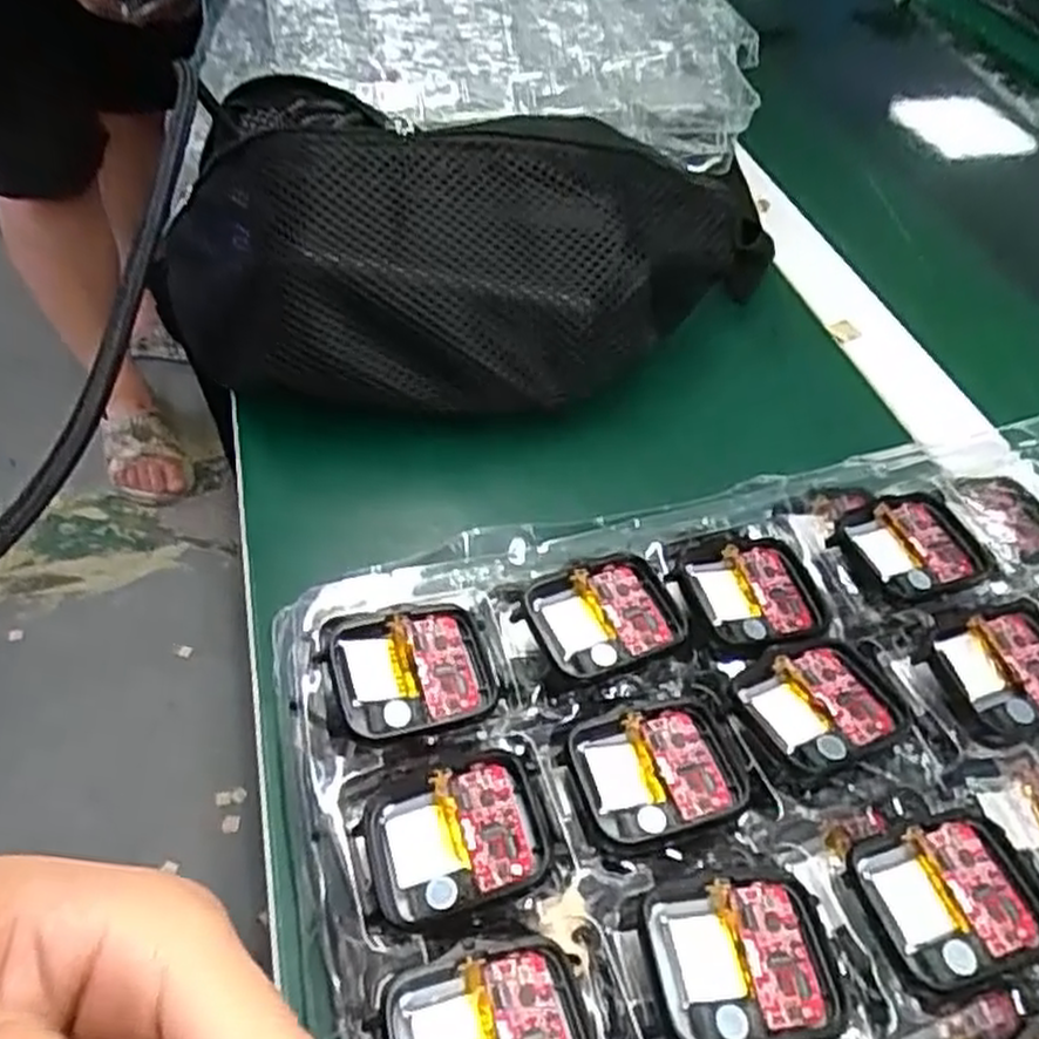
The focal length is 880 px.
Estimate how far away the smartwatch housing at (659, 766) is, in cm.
23.4
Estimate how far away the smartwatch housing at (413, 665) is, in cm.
24.3
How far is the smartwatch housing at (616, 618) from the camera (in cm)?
26.0
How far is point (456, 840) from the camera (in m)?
0.212
